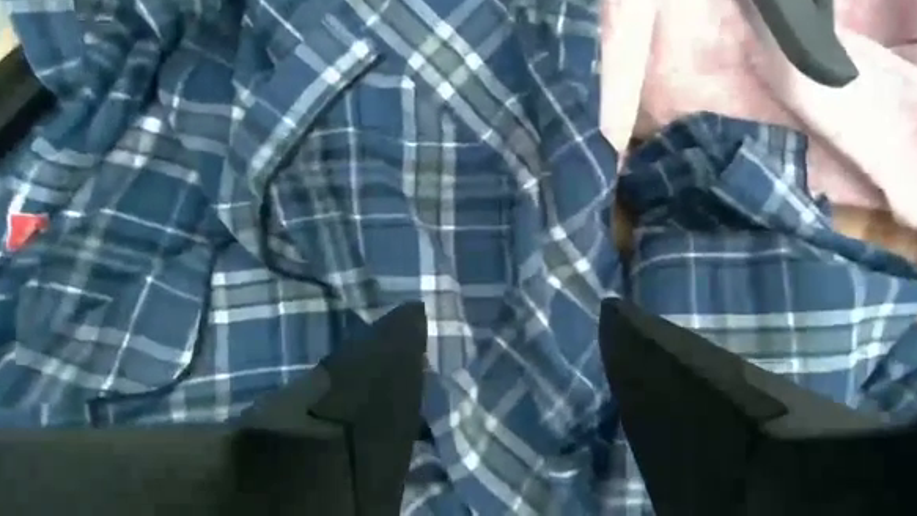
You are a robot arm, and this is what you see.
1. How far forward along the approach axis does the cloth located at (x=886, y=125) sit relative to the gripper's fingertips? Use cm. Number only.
19.3
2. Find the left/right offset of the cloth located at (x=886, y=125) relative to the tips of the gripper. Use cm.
right by 22.2
